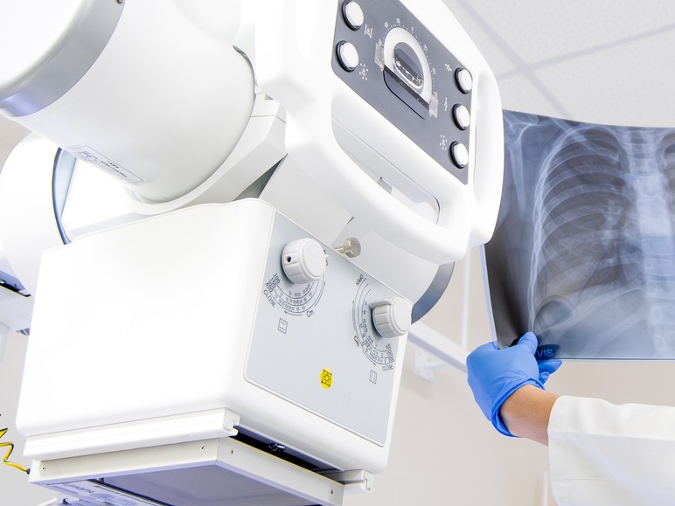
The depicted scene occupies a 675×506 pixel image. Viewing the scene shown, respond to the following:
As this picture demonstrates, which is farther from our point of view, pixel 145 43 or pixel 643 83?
pixel 643 83

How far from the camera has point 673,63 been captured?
2810mm

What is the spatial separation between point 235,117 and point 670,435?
0.51 m

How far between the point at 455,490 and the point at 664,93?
139 centimetres

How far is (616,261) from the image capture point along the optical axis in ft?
4.38

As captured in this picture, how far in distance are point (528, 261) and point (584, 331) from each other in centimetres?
11

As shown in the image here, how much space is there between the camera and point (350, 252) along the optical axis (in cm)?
69

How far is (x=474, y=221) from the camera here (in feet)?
2.28

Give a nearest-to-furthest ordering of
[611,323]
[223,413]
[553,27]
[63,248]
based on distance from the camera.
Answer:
[223,413] → [63,248] → [611,323] → [553,27]

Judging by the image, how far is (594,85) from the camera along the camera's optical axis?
297cm

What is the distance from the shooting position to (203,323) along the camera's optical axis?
61 cm

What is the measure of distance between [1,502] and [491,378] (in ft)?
4.15

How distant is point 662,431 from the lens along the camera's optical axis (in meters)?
0.91

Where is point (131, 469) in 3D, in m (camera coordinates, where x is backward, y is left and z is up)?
(-0.63, 0.12, -0.13)

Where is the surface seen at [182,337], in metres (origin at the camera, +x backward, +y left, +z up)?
(-0.62, 0.09, -0.05)

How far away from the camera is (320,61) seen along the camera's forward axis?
0.60 m

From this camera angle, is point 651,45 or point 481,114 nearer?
point 481,114

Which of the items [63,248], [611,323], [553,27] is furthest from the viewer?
[553,27]

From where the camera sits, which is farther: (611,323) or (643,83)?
(643,83)

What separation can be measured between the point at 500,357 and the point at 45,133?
630 millimetres

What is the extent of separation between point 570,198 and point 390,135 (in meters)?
0.74

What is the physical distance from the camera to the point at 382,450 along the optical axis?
684 millimetres

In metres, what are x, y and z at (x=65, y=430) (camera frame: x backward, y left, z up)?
(-0.66, 0.16, -0.11)
